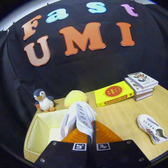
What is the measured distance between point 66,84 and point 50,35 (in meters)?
0.584

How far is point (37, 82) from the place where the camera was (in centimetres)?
84.6

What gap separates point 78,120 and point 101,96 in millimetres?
465

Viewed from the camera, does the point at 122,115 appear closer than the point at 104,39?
Yes

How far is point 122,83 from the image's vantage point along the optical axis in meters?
0.604

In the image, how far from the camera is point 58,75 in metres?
0.791

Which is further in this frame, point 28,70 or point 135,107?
point 28,70

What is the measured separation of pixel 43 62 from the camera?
72.7 centimetres

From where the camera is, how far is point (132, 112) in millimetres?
404

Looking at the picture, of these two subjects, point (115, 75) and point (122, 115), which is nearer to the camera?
point (122, 115)

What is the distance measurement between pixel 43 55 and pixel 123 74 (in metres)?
0.814

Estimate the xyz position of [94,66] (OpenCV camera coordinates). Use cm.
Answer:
(9.7, -17.8, 73.6)

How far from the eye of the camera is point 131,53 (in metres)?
0.660

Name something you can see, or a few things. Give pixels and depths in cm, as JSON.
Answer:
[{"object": "black cloth wall", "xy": [83, 65], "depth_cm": 73.6}, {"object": "open storage box", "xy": [38, 134], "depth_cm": 29.5}, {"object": "plush penguin", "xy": [43, 100], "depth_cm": 59.8}, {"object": "round yellow plush ball", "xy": [75, 97], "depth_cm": 52.3}, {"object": "wooden table", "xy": [119, 116], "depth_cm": 41.0}, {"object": "yellow book", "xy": [113, 93], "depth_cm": 54.3}]

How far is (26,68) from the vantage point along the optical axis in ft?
2.533

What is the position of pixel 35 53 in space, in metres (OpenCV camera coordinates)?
(-0.488, -0.355, 0.683)

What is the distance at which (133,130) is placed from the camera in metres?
0.286

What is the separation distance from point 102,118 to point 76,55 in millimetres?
604
